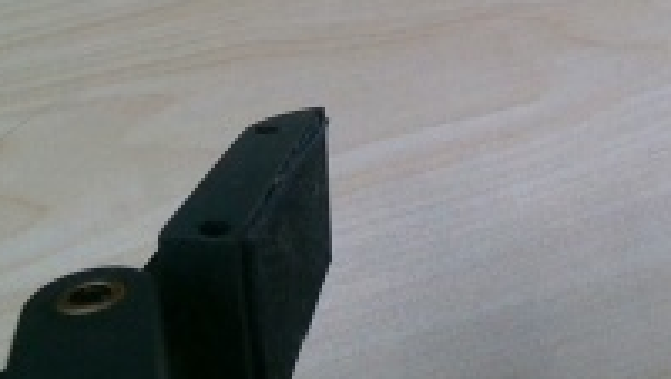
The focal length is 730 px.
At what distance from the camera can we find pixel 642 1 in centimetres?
17.2

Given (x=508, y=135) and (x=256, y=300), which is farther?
(x=508, y=135)

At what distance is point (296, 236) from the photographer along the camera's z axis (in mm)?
90

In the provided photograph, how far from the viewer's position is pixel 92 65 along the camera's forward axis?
0.197 meters

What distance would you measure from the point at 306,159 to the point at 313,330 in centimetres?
6.3

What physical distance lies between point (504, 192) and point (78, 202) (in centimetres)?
9.5

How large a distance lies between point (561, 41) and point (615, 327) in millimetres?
73

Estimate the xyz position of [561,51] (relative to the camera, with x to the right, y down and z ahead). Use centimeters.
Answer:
(5.5, -3.3, 16.9)

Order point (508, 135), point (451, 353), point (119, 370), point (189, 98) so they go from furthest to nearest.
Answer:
point (189, 98), point (508, 135), point (451, 353), point (119, 370)

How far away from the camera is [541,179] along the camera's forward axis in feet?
0.504

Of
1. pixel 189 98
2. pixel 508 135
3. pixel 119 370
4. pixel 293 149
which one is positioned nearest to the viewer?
pixel 119 370

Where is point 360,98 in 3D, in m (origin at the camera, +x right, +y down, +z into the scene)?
(0.007, -0.022, 0.175)

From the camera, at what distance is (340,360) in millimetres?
144

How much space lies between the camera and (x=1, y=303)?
0.167 meters

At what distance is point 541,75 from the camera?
167 mm

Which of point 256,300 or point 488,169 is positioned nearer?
point 256,300

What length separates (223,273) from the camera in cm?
7.5

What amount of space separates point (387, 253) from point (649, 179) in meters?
0.058

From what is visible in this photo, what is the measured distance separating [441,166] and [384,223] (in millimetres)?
18

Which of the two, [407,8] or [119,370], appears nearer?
[119,370]

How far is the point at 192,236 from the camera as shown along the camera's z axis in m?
0.075

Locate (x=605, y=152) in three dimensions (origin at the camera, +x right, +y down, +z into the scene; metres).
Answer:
(0.060, -0.008, 0.154)

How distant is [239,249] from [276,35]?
124mm
